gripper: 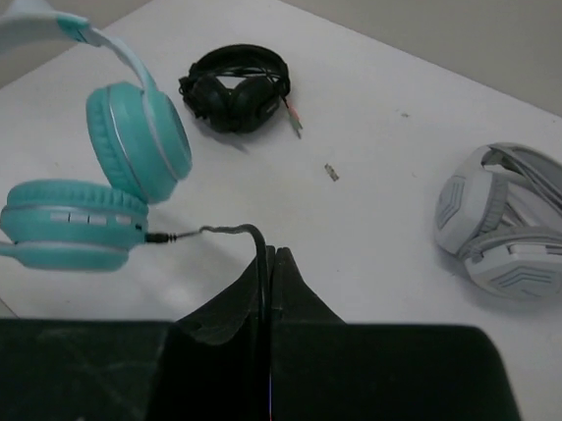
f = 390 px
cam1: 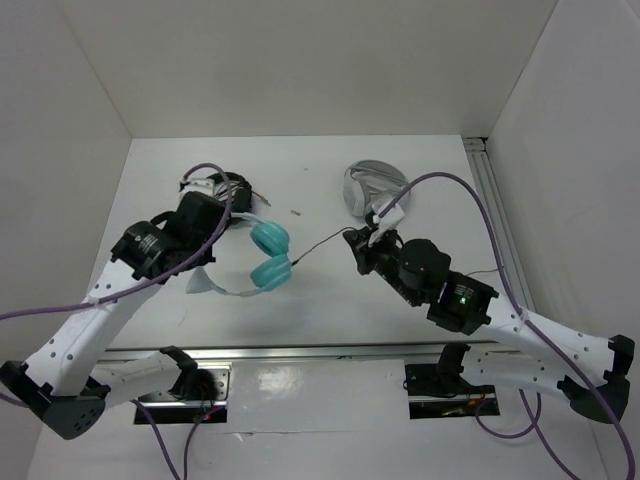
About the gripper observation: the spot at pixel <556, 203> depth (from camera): 43.7 centimeters
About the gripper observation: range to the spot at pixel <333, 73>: 65.2 centimeters
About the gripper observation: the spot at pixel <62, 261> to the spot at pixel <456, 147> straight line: 52.0 centimeters
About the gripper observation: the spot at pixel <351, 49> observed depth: 68.6 centimeters
